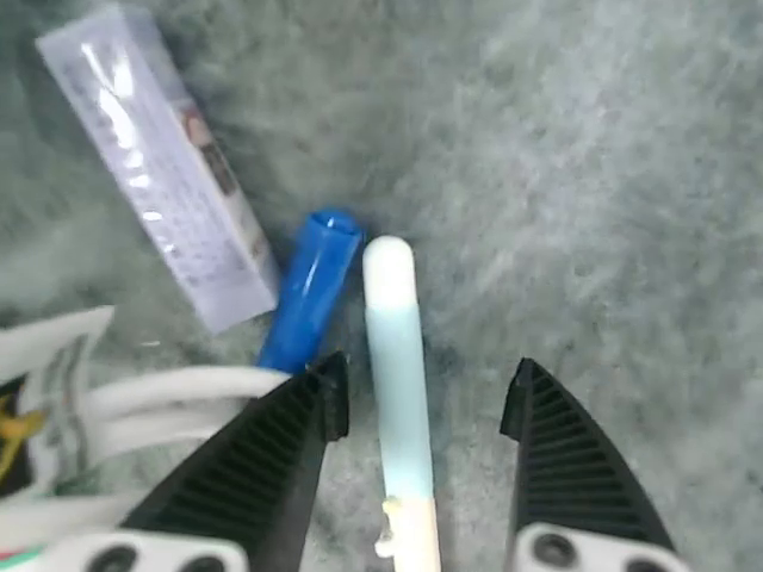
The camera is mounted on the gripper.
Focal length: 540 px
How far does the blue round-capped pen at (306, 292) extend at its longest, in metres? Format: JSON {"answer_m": 0.037}
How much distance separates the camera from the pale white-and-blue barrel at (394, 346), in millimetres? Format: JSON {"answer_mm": 119}
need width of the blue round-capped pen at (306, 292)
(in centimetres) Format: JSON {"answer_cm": 1.2}
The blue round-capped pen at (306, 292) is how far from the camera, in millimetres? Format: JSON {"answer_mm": 113}
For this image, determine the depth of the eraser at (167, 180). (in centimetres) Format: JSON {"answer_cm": 10.0}
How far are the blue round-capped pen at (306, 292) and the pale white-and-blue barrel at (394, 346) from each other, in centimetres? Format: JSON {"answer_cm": 2.3}
